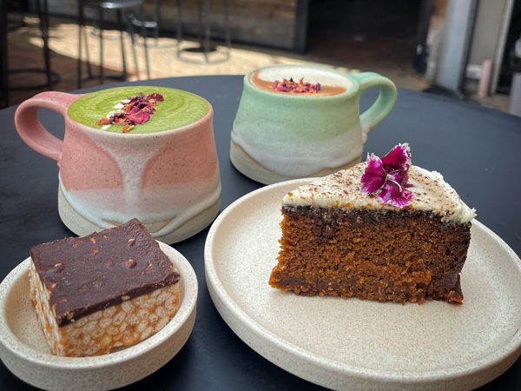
Between the chocolate caramel square near x=102, y=290 and the green ceramic mug near x=305, y=122, the distance is 19.9cm.
The actual distance between the green matcha drink near x=158, y=119 and the pink ceramic mug near x=131, y=161 is close to 3.5cm.
Of the two, the green matcha drink and the chocolate caramel square, the one nearest the camera is the chocolate caramel square.
The camera is separated from the pink ceramic mug near x=131, y=161 by 46.9cm.
